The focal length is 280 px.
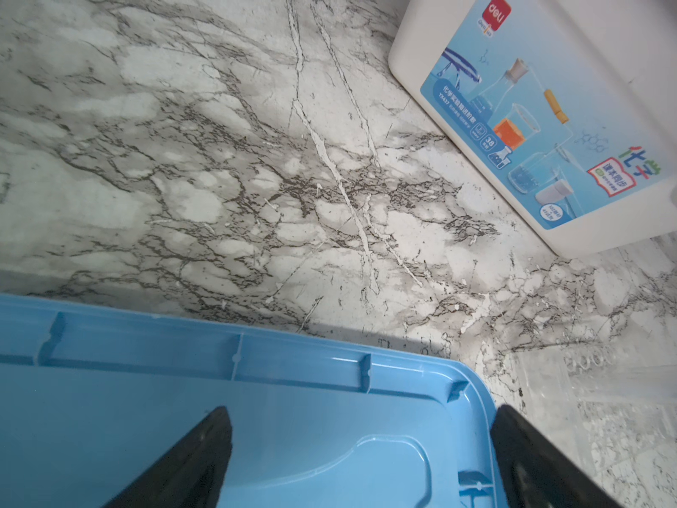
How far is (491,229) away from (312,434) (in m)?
0.227

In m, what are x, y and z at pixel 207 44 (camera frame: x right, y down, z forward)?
(-0.095, -0.144, 0.221)

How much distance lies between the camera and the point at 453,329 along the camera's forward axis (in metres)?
0.210

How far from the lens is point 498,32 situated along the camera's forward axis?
0.202 m

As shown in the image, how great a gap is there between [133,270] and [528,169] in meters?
0.301

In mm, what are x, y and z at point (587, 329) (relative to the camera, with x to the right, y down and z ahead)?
(252, 71, 265)

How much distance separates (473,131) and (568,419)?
247 mm

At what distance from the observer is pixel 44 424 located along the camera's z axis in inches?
4.77

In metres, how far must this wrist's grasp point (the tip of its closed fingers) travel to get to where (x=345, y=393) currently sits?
0.073

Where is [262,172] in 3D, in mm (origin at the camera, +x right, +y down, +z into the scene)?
(-50, -52, 200)

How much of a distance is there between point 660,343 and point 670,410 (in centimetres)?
7.3

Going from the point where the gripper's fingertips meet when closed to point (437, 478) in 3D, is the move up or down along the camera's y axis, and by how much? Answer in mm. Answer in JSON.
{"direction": "down", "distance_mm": 72}

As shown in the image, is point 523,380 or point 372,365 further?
point 523,380

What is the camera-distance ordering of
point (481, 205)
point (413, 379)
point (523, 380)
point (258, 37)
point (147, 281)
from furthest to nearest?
point (481, 205) → point (258, 37) → point (523, 380) → point (413, 379) → point (147, 281)

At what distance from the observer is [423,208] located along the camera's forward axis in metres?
0.241

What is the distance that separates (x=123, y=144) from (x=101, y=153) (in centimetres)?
1.2

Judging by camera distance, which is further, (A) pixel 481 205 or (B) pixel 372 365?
(A) pixel 481 205

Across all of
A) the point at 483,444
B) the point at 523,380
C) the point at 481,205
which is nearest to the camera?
the point at 483,444

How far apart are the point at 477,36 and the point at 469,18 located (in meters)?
0.013

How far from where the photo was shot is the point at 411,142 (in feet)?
0.868

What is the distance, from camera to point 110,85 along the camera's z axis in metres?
0.185

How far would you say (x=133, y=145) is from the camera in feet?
0.580

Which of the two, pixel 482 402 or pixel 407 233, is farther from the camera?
pixel 407 233

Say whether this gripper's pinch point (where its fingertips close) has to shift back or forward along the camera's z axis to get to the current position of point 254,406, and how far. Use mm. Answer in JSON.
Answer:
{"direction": "forward", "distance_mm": 53}

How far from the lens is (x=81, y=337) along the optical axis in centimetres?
13.1

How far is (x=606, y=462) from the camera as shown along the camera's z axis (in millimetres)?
217

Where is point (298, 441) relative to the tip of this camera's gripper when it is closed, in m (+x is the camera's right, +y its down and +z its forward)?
(-0.027, 0.038, 0.054)
